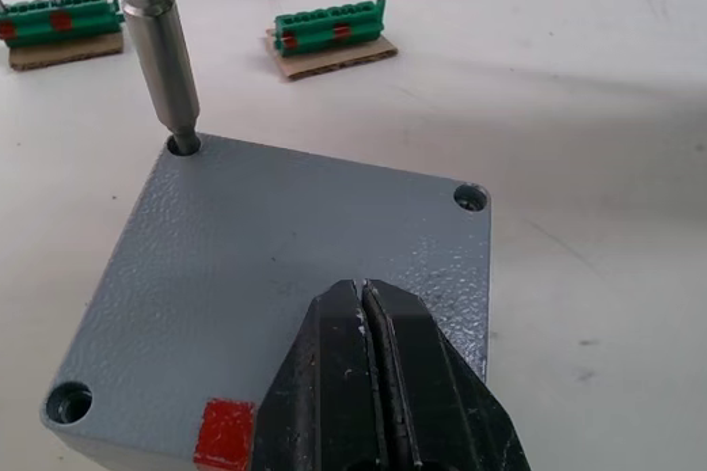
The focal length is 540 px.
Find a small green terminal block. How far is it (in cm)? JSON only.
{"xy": [354, 22], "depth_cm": 22.4}
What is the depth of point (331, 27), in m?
0.222
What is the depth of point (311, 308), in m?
0.089
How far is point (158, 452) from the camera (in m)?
0.089
